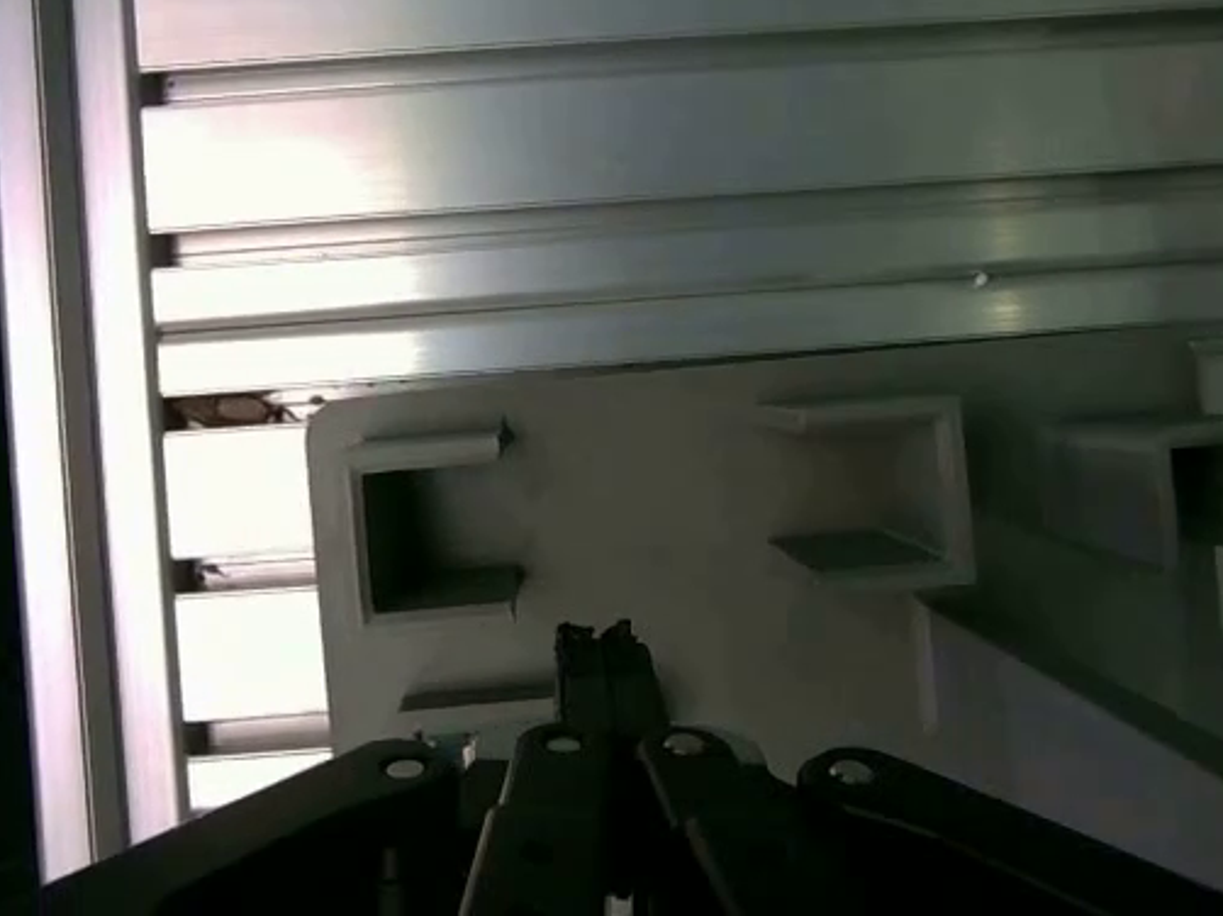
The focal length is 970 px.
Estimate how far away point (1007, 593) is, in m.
0.23
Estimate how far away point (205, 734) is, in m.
0.24
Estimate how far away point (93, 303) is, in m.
0.24
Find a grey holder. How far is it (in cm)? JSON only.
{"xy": [1134, 488], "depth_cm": 20.2}
